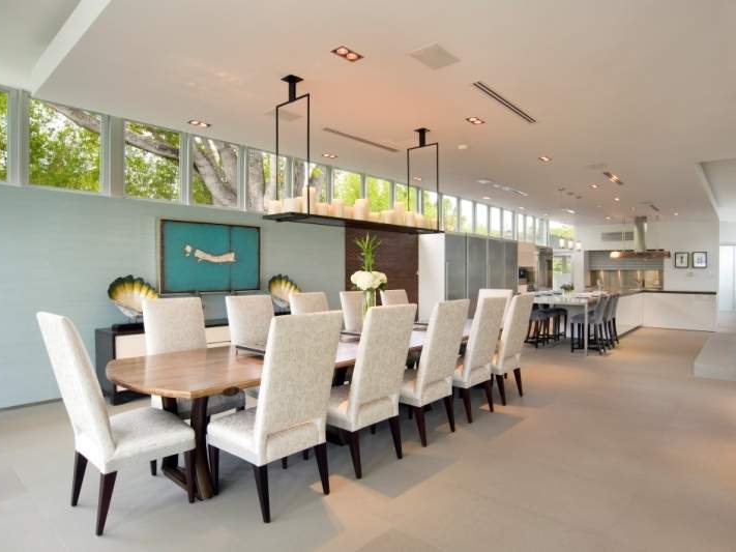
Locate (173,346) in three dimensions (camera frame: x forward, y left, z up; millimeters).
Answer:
(3436, 1431, -517)

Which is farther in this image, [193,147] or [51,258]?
[193,147]

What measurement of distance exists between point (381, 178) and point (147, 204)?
398cm

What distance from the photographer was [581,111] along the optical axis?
4.28 metres

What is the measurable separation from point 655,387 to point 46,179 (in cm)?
665

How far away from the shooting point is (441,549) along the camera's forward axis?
2.14 metres

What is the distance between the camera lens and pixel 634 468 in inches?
120

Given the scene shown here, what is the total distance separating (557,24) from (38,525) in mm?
3890

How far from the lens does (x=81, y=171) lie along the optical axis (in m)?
4.73

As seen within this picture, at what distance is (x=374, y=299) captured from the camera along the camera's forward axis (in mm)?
3921

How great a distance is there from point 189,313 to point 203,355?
20.8 inches

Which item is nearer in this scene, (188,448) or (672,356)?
(188,448)

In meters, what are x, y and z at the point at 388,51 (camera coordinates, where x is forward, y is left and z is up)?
(3.17, -0.14, 1.50)

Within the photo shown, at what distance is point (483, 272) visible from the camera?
9.68 meters

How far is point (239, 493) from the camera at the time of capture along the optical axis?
2633 millimetres

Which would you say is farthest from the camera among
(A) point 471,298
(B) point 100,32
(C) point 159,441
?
(A) point 471,298

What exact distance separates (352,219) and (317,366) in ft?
6.03

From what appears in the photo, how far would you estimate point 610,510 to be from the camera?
8.23 ft

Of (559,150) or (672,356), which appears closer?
(559,150)

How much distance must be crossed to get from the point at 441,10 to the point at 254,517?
2913 mm

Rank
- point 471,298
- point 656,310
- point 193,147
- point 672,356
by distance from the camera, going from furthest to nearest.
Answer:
point 656,310 > point 471,298 > point 672,356 > point 193,147

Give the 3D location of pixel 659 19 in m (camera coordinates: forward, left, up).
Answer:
(2.76, -1.67, 1.47)

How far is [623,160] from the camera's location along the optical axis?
6.08m
